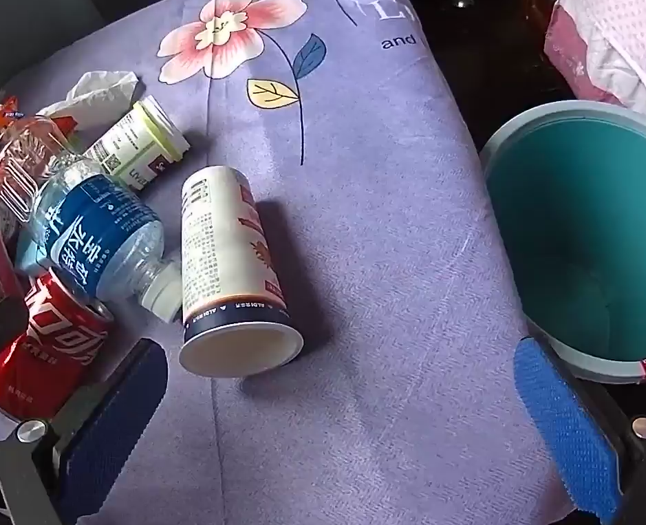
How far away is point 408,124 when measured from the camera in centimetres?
26.4

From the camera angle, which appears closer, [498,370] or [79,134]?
[498,370]

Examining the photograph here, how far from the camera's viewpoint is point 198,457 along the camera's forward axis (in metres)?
0.204

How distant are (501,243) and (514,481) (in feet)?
0.422

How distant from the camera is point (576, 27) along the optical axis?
0.503 metres

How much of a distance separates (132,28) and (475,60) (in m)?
0.884

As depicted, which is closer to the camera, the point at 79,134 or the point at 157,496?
the point at 157,496

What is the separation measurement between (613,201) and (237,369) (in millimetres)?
383

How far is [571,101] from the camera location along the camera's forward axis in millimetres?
300

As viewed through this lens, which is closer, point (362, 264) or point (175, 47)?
point (362, 264)

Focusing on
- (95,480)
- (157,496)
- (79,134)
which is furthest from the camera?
(79,134)

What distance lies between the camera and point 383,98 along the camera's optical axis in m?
0.281

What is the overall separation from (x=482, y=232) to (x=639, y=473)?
0.180 m

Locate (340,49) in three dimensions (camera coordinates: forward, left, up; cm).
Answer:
(31.8, -1.3, 17.5)

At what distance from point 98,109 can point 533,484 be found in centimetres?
42.9

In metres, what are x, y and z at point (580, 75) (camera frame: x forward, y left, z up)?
(0.542, -0.416, 0.294)

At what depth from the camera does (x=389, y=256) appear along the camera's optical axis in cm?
22.8

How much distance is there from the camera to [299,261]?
0.241 metres

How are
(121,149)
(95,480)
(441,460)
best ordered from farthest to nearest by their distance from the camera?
(121,149) → (441,460) → (95,480)

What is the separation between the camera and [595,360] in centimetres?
21.8

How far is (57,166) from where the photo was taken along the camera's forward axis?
8.63 inches

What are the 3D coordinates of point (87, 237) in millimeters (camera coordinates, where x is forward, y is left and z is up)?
(201, 126, 11)

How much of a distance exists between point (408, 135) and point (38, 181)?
0.770 ft
